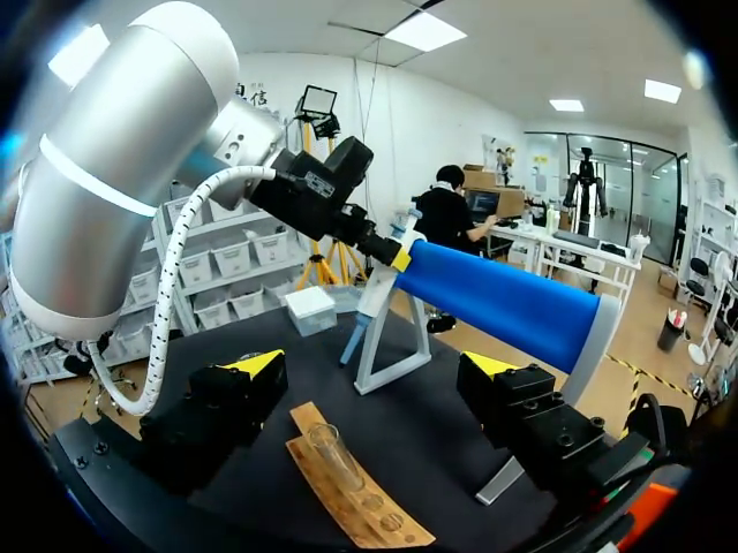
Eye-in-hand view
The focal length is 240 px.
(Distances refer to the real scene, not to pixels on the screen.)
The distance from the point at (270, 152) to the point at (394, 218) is 2.8 m.
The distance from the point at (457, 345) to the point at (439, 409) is 1.3 m.
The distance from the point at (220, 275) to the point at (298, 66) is 2.2 m.
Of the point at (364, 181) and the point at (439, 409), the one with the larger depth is the point at (364, 181).
